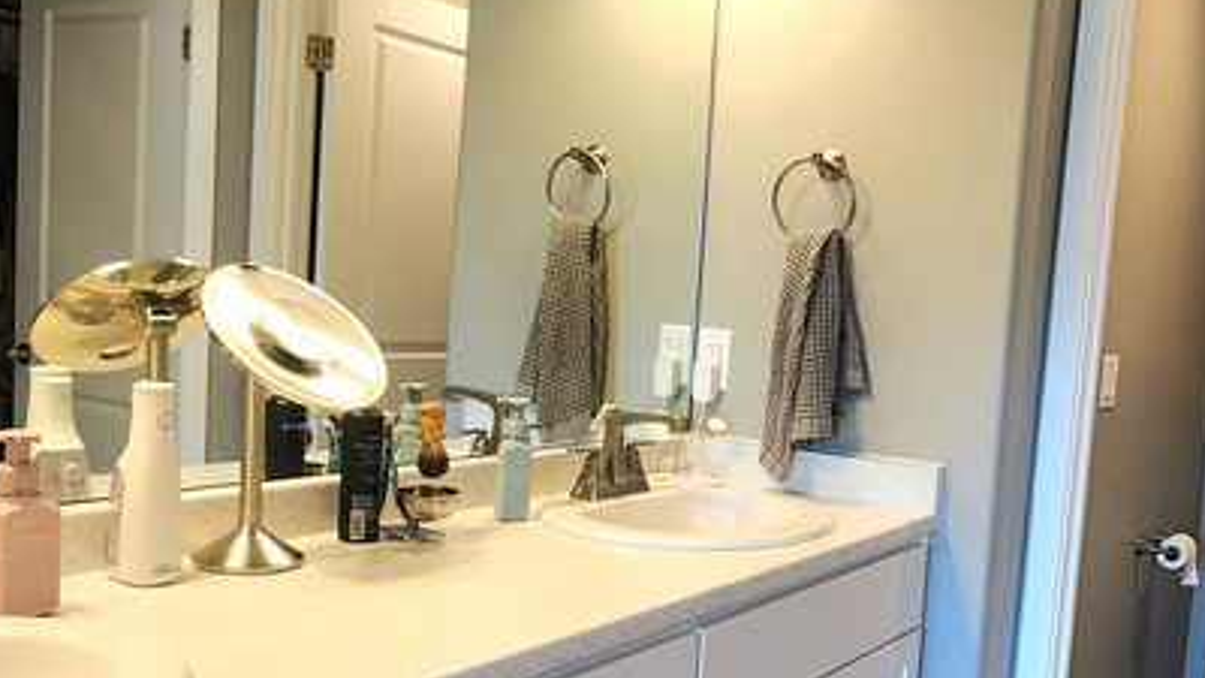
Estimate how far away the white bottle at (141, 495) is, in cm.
139.2
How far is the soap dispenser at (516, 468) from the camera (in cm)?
195.1
